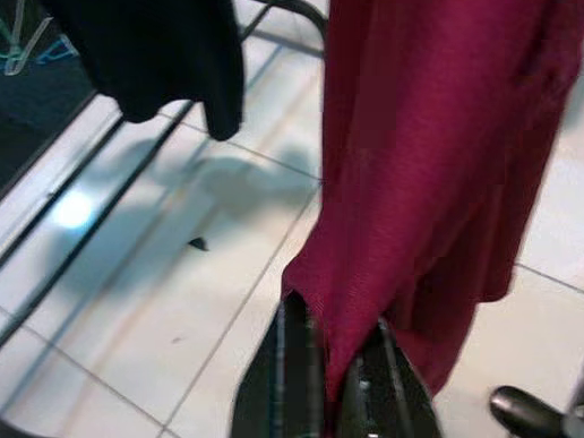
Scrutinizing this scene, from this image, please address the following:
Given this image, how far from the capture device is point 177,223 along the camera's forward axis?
935 millimetres

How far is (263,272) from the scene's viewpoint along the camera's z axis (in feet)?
2.816

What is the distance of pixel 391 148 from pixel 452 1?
0.071 feet

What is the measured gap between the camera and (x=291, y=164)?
97.0 centimetres

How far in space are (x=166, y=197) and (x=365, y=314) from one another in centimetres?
93.9

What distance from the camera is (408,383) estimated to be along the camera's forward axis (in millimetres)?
71

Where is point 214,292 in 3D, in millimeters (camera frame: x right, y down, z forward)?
(-143, 137, 851)

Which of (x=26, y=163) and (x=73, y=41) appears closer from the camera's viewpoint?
(x=73, y=41)

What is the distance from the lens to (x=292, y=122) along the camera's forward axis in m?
1.029

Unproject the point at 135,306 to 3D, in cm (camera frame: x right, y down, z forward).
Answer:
(-29.4, 16.4, 86.0)

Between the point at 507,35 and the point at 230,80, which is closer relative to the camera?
the point at 507,35

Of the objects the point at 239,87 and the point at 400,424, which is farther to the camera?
the point at 239,87

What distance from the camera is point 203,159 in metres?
1.008

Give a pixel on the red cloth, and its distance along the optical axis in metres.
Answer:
[435,137], 0.068 metres

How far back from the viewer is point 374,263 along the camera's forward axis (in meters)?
0.073

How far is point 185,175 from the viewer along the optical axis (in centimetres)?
99.1

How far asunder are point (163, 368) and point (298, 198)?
406 millimetres

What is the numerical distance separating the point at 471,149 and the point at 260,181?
895 millimetres
